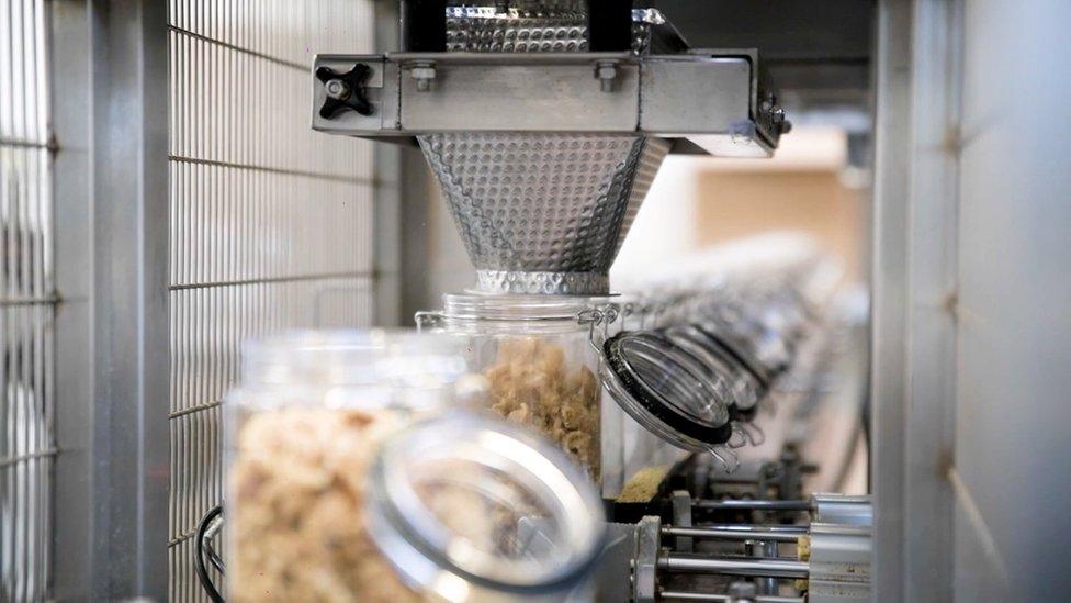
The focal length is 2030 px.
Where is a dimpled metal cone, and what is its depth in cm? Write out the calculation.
Location: (543, 204)
Opposite edges: (447, 200), (638, 207)
Span in the image = √((638 − 447)² + (207 − 200)²) = 191 px
True span ≈ 15.0 cm
Depth = focal length × true span ÷ span in the image = 2030 × 15.0 ÷ 191 = 159.4 cm
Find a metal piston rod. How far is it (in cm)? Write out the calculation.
Location: (732, 566)
Opposite edges: (657, 561), (809, 570)
Span in the image = √((809 − 657)² + (570 − 561)²) = 152 px
True span ≈ 10.7 cm
Depth = focal length × true span ÷ span in the image = 2030 × 10.7 ÷ 152 = 142.9 cm
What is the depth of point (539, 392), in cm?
145.7
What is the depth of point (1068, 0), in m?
1.213
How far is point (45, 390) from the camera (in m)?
1.530
